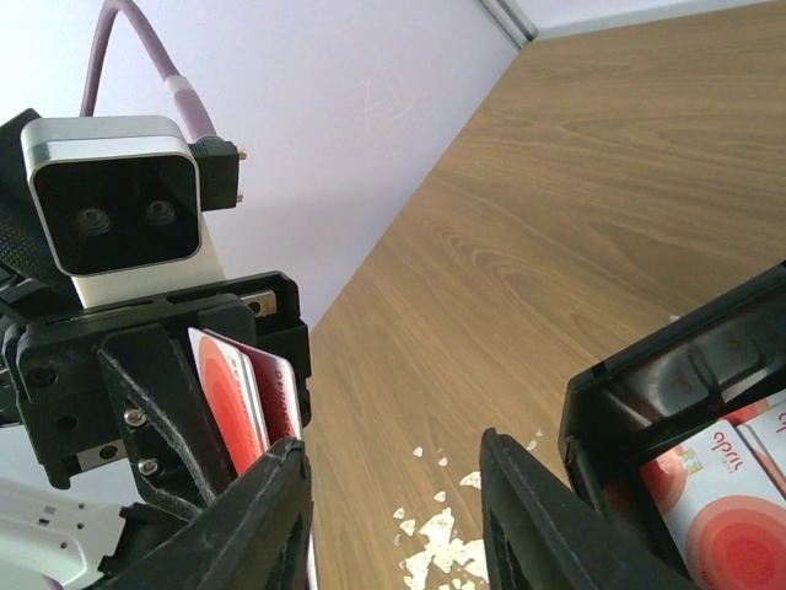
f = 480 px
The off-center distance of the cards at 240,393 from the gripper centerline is 3.4 cm to the left.
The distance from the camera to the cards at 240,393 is 10.5 cm.
